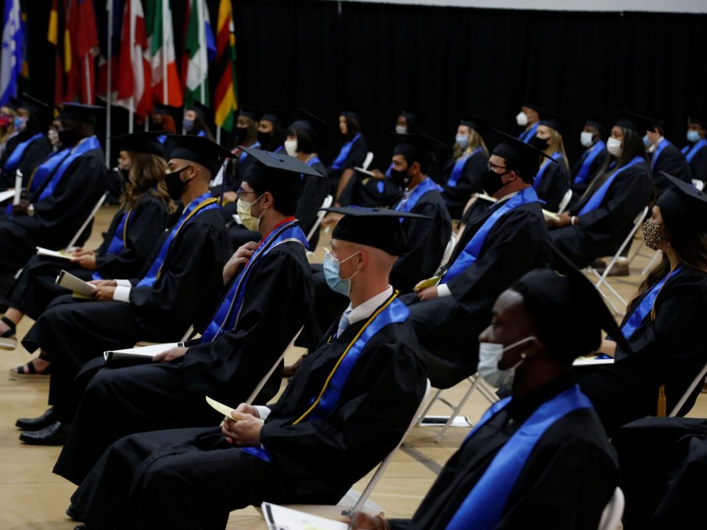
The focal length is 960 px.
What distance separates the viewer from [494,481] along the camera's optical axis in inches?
90.3

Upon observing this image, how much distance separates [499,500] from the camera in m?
2.28

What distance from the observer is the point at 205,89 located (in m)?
14.3

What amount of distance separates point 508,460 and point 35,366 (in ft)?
15.5

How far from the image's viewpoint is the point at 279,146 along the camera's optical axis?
12405mm

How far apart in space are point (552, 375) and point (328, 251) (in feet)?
4.15

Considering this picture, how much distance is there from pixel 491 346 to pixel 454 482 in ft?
1.20

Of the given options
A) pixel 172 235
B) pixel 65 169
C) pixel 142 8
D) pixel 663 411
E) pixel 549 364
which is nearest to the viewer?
pixel 549 364

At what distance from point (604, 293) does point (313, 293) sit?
251 inches

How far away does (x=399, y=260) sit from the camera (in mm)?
6546

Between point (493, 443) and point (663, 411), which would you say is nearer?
point (493, 443)

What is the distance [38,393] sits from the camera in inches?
236

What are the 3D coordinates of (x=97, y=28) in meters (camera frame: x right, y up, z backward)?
(-3.79, 3.51, -14.25)

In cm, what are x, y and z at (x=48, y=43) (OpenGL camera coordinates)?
(-469, 341, -1477)

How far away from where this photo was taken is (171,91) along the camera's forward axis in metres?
14.0

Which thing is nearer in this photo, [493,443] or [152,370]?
[493,443]

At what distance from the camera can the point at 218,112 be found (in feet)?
48.0

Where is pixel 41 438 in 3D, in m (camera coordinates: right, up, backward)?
(-1.64, -0.92, -5.07)

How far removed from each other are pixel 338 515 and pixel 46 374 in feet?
12.9

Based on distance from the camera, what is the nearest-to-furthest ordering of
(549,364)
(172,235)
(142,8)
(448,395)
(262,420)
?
(549,364), (262,420), (172,235), (448,395), (142,8)

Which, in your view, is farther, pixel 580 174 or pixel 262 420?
pixel 580 174

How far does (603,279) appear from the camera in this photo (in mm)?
8413

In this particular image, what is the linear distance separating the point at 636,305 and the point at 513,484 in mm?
2174
